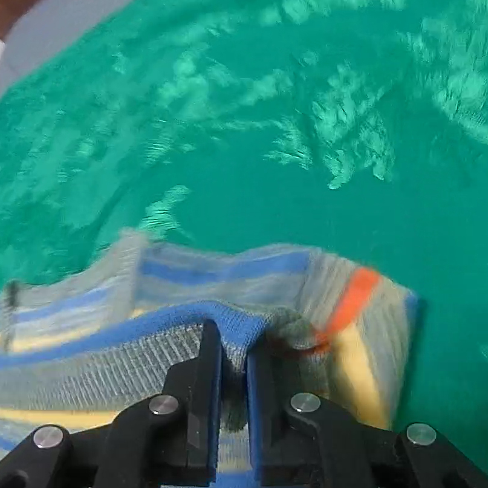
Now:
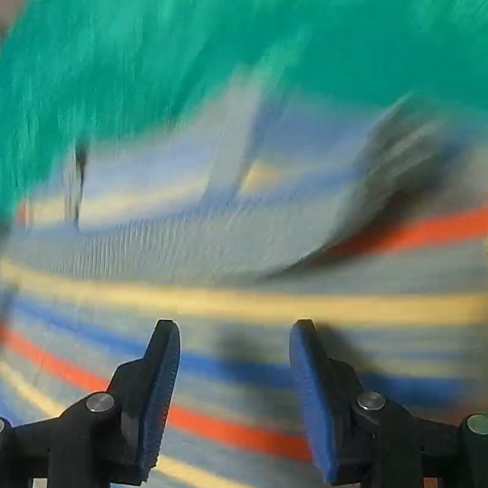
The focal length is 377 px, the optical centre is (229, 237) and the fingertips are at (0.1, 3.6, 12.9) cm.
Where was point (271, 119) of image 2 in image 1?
[153, 267]
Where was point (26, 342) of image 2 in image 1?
out of view
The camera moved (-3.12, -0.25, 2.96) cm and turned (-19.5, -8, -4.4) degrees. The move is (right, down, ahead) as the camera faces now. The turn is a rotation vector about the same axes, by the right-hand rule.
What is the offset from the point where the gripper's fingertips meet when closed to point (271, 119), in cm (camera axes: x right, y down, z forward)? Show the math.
Match in image 1: (153, 267)
Lens distortion: small
Without the rotation = (153, 267) rotated by (19.5, 8, 4.4) degrees = (208, 133)
Shift in x = 208 - 271 = -63 px
Pixels from centre = 208 - 229 = -21 px
Depth = (focal length · move right - pixels from centre · move ahead) / shift = (377 · (-3.12) - (-21) · 2.96) / (-63) = (-1176.24 - (-62.16)) / (-63) = -1114.08 / (-63) = 17.7 cm
Right of the camera ≈ 2.1 cm
Down from the camera ≈ -5.8 cm
From the fingertips = (right, down, depth) - fingertips = (2.1, -5.8, 17.7) - (0.1, 3.6, 12.9) = (2.0, -9.4, 4.8) cm
Would closing now pinch that exact spot? no
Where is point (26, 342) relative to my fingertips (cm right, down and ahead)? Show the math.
Match in image 1: out of view, so can't triangulate
Depth ≈ 27.8 cm
Right of the camera ≈ -17.3 cm
Down from the camera ≈ 8.9 cm
From the fingertips = (right, down, depth) - fingertips = (-17.3, 8.9, 27.8) - (0.1, 3.6, 12.9) = (-17.4, 5.3, 14.9) cm
Would closing now pinch that exact spot? no
